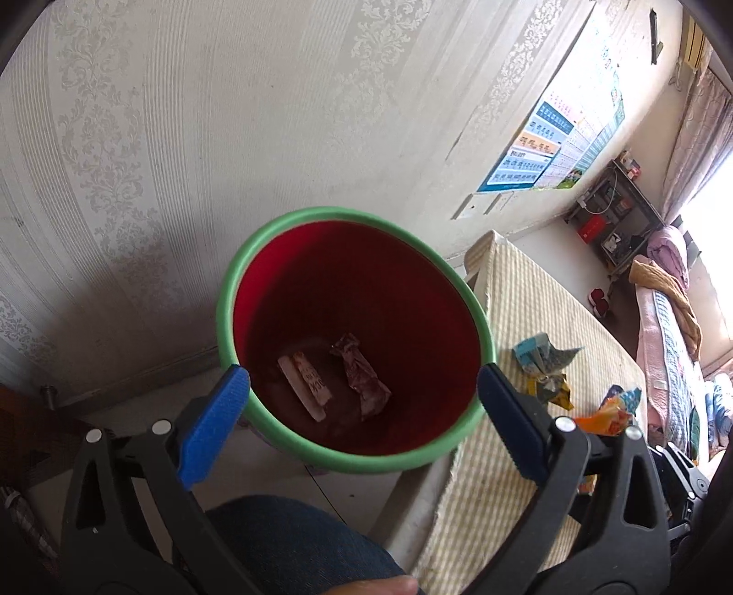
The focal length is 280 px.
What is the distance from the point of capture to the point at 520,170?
0.650 meters

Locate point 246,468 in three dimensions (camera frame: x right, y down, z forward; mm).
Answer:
(-264, 408, 493)

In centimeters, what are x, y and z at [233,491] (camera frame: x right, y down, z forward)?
(-29.3, 45.7, 45.4)

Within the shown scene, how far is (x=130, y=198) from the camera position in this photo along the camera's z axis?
0.634ft

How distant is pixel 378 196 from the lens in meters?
0.437

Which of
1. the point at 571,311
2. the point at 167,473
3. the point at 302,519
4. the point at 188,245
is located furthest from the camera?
the point at 571,311

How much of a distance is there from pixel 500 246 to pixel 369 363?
277 mm

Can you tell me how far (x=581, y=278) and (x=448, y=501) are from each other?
1905 mm

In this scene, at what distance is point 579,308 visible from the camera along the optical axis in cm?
40.6

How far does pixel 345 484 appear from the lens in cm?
53.4

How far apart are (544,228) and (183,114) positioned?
6.683ft

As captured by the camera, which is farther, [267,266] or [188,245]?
[188,245]

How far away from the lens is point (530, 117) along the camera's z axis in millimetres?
445

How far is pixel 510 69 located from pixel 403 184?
0.916 ft

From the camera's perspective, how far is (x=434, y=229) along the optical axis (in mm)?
671

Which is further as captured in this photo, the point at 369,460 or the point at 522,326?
the point at 522,326

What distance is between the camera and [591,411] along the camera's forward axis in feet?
0.933

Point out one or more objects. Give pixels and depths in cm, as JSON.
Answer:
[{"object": "pink wrapper", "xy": [362, 375], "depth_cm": 41.4}]
